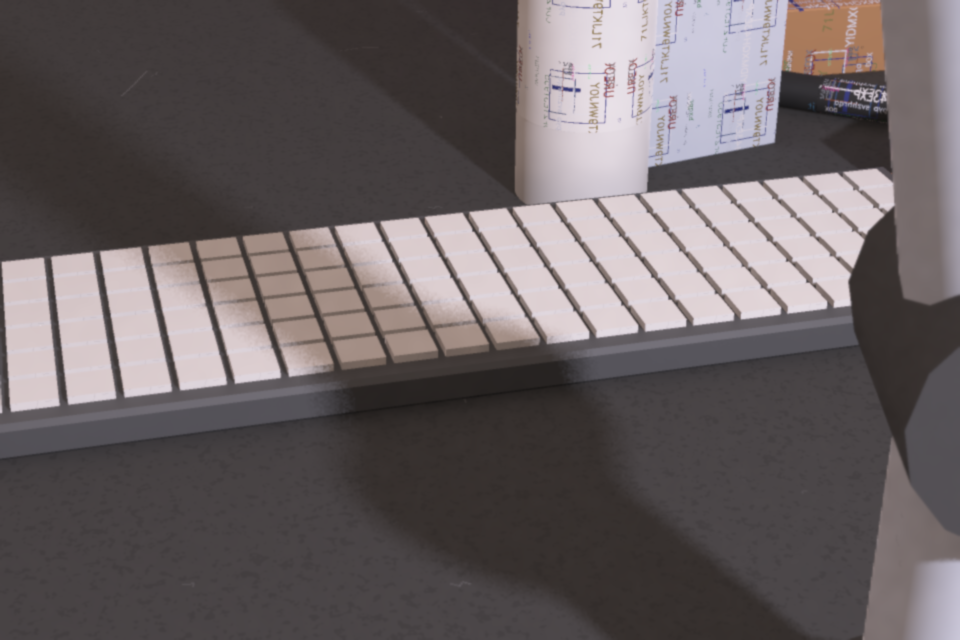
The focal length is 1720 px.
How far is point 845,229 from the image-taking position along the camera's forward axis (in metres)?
0.708

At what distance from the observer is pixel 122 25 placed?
97.9cm

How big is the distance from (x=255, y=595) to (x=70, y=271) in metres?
0.204

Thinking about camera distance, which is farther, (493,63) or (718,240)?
(493,63)

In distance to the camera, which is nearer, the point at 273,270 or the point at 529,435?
the point at 529,435

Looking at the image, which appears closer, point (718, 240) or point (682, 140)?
point (718, 240)

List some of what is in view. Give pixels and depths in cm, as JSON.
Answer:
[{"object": "battery", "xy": [833, 96], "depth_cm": 85.4}]

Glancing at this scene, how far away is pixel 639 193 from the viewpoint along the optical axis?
29.34 inches

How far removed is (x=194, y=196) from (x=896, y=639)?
45.9 centimetres

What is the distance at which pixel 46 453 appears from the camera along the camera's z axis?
23.01 inches

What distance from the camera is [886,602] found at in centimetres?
39.4

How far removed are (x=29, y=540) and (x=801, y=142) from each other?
44.5 cm

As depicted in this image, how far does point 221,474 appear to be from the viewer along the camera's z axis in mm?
575

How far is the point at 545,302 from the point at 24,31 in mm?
453

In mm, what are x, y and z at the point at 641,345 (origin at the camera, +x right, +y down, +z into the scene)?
(59, 9, 628)

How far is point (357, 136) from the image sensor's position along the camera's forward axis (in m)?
0.836

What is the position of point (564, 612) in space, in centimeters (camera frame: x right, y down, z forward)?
(2.5, 8.7, 51.2)

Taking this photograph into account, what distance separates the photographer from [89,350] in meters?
0.614
